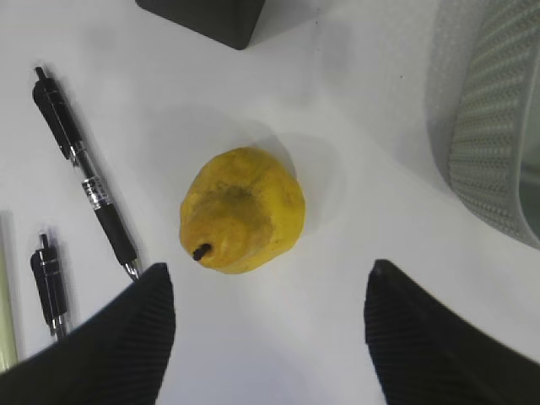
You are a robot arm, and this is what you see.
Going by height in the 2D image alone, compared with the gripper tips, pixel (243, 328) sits lower.
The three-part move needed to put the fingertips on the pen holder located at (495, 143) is 0.113 m to the right, 0.008 m up and 0.092 m forward.
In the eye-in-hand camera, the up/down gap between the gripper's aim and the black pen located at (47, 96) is 0.018 m up.
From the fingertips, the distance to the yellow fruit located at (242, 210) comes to 0.081 m.
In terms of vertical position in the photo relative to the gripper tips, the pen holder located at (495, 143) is further up.
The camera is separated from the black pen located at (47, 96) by 0.254 m.
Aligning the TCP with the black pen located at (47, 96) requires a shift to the left.
